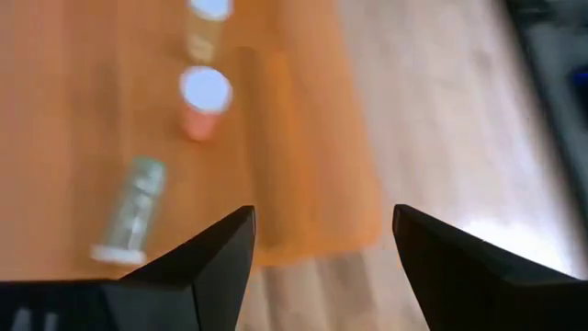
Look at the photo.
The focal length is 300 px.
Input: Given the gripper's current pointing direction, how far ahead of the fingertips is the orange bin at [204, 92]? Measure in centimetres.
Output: Approximately 5.8 centimetres.
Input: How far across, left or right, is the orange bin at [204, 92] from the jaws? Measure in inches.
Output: It's 2.3 inches left.
